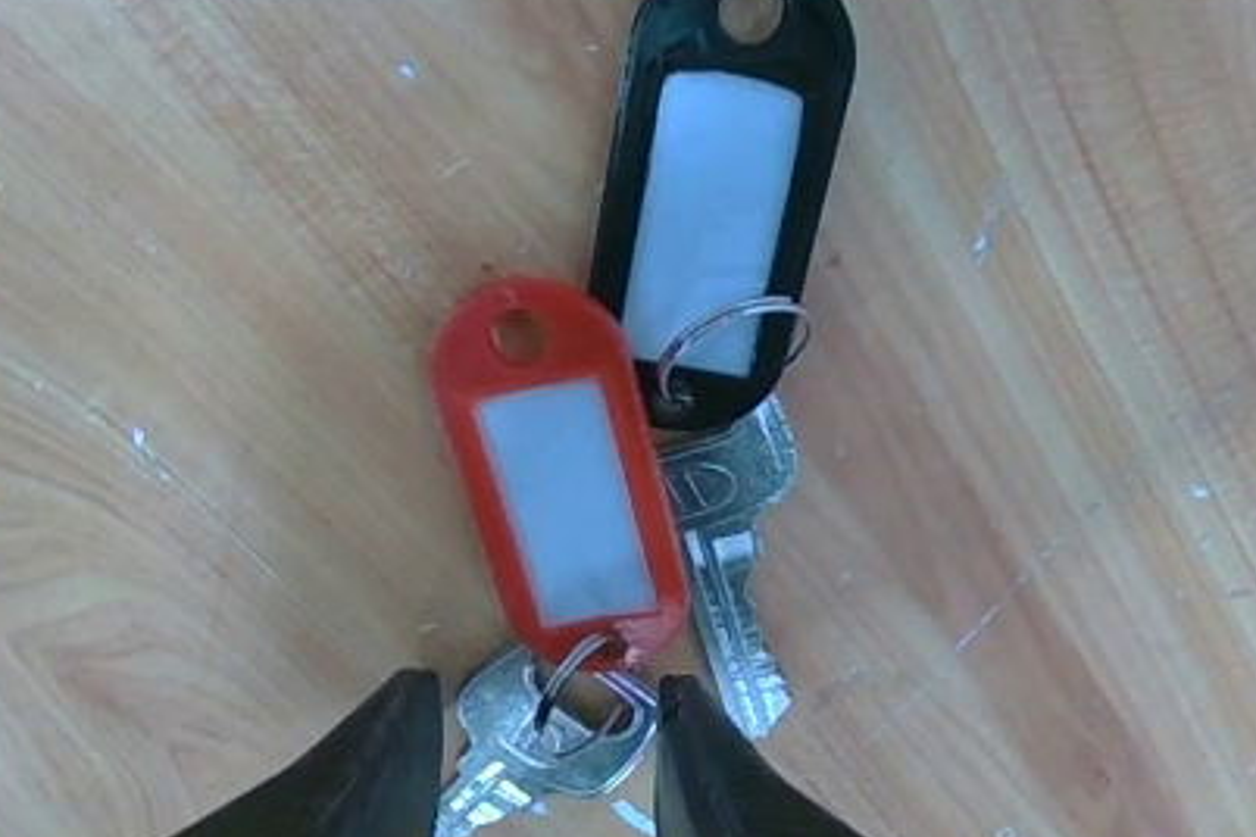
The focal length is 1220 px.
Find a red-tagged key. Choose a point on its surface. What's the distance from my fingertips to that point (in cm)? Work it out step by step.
Where the fingertips would meet: pixel (543, 704), depth ≈ 14.9 cm
Red-tagged key: pixel (532, 366), depth ≈ 12.4 cm
Forward = object depth - fingertip depth = 12.4 - 14.9 = -2.5 cm
Right of the fingertips ≈ 0.0 cm
Down from the fingertips ≈ -3.8 cm
Total distance = sqrt(forward^2 + right^2 + down^2) = sqrt((-2.5)^2 + 0.0^2 + (-3.8)^2) = 4.5 cm
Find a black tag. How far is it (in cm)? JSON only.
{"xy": [804, 54], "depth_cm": 11.8}
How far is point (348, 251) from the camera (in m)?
0.125
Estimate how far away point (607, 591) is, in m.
0.137
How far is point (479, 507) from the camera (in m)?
0.133
